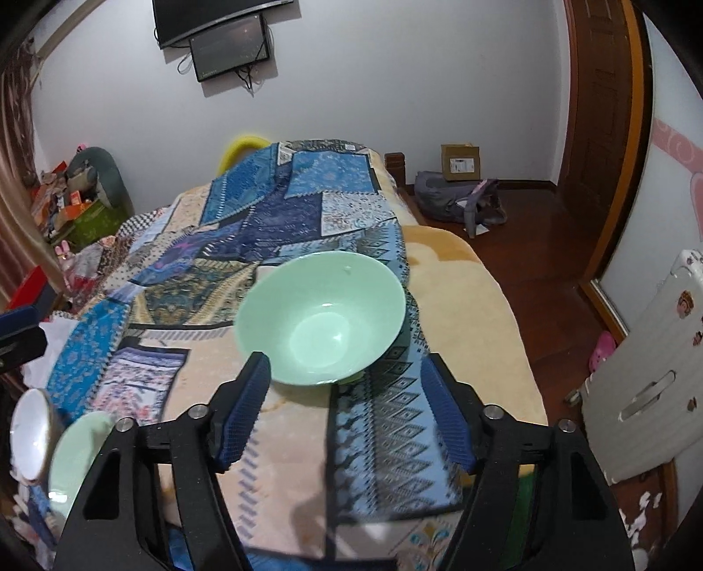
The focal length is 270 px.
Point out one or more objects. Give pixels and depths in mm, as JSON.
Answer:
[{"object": "box", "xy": [459, 161], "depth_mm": 1173}, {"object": "fuzzy beige blanket", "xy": [480, 308], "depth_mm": 219}, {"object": "floor", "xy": [540, 281], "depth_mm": 1030}, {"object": "green bowl", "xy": [320, 320], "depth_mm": 275}]

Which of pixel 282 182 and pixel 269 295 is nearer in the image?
pixel 269 295

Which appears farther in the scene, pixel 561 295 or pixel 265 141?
pixel 265 141

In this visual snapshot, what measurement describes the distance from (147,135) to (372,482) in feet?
6.08

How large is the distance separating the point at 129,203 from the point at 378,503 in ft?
6.77

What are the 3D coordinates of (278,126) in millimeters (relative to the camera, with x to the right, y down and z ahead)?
(-351, -897, 1251)

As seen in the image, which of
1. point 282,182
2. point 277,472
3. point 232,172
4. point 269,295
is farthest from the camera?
point 232,172

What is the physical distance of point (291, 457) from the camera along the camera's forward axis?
168 millimetres

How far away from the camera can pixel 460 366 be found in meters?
0.19

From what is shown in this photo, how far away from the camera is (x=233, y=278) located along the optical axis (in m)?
0.31

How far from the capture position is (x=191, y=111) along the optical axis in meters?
1.08

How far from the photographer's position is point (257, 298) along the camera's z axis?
25.5 centimetres

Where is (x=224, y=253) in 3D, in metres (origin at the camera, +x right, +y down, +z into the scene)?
(-0.199, -0.065, 0.422)

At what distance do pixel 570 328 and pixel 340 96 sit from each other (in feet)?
5.09

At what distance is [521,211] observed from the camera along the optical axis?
1.45 meters

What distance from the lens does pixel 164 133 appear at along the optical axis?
3.686ft

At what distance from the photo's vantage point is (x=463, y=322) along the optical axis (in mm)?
215

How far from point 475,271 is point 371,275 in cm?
10.5
